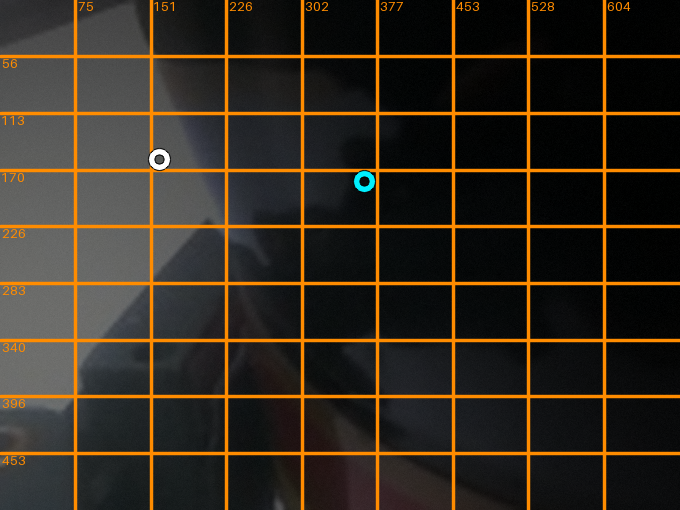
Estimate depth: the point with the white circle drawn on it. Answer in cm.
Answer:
30.1
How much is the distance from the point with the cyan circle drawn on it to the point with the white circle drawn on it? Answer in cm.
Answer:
25.6
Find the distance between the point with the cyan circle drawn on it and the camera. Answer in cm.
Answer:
5.3
